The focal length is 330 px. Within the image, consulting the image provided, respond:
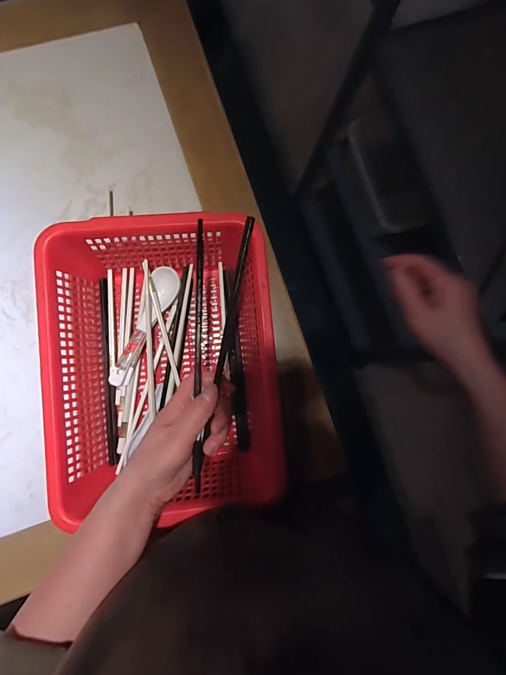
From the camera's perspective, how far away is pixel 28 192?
461mm

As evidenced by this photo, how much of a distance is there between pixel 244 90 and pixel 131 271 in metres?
1.07

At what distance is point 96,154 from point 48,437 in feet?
1.27

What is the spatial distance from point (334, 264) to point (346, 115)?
20.64 inches

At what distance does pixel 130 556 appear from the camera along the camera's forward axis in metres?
0.28

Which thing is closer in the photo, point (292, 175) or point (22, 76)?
point (22, 76)

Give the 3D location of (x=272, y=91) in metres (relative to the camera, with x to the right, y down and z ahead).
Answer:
(0.087, -1.103, 1.488)

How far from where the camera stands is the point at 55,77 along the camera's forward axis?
469 millimetres

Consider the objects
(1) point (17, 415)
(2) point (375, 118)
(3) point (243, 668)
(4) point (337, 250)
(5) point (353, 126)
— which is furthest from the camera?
(4) point (337, 250)

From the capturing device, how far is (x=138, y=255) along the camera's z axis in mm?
418

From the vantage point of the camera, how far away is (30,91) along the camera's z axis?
0.47 metres

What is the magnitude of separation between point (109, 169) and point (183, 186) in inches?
4.18

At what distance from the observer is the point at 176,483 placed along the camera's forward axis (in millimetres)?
309

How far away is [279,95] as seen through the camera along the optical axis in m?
1.46

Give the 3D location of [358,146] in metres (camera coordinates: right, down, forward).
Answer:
(0.267, -0.484, 0.840)

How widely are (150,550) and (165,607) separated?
7.5 cm

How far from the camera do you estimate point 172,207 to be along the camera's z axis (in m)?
0.48

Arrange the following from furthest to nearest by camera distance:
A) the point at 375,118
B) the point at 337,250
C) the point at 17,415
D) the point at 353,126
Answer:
the point at 337,250
the point at 353,126
the point at 375,118
the point at 17,415

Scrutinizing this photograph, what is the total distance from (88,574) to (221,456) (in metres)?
0.20

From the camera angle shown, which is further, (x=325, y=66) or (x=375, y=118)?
(x=325, y=66)

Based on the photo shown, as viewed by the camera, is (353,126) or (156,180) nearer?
(156,180)

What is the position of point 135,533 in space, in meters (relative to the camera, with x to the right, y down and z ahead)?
(-0.101, 0.168, 0.285)

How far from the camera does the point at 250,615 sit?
8.45 inches
